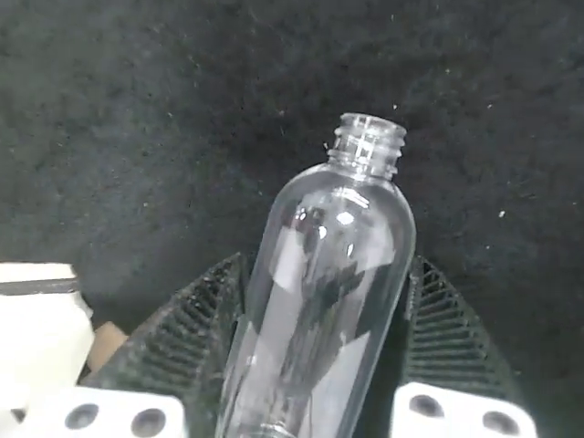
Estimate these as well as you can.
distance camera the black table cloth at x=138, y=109 0.144 m.
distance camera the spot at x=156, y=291 0.150 m.
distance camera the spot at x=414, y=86 0.133 m.
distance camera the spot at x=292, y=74 0.137 m.
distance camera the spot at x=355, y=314 0.107 m.
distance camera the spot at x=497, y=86 0.131 m.
